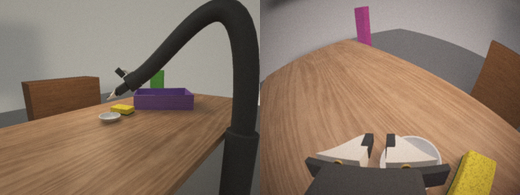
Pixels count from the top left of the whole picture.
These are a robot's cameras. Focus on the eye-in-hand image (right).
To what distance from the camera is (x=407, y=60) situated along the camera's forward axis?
2.428m

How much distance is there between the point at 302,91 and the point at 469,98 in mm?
531

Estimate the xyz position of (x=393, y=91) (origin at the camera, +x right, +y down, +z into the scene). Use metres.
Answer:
(0.009, -0.017, 0.310)

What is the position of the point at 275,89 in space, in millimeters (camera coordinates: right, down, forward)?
(-509, -35, 341)

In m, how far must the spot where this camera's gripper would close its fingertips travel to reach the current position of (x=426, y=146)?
0.119

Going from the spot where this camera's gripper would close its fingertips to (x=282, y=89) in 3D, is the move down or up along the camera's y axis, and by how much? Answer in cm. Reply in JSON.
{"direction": "up", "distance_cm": 6.9}

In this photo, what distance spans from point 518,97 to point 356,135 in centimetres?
158.1

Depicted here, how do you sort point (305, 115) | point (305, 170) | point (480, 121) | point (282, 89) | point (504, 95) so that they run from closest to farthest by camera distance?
point (305, 170) → point (480, 121) → point (305, 115) → point (282, 89) → point (504, 95)

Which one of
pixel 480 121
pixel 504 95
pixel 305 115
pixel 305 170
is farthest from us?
pixel 504 95

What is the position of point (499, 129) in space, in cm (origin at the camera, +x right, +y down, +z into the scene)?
(28.2, 8.3, 19.9)

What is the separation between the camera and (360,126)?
232mm

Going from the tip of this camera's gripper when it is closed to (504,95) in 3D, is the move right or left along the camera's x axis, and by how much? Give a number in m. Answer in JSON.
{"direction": "right", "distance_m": 1.328}

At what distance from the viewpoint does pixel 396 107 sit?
26.7cm

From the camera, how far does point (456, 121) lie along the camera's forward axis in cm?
23.3

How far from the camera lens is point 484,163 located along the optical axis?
12.8 cm

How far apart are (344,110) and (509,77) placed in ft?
4.890

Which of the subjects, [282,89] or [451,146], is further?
[282,89]

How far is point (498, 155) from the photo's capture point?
15.5cm

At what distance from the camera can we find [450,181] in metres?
0.142

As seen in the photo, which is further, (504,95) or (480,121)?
(504,95)

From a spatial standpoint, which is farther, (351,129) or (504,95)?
(504,95)

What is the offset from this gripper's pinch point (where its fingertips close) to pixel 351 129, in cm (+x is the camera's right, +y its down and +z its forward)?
(-7.1, 2.9, 12.6)

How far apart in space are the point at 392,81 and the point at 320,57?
1.481ft

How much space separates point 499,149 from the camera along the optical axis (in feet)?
0.532

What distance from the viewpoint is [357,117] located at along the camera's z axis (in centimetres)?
24.9

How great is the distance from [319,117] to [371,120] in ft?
0.439

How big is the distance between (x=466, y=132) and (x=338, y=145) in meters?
0.268
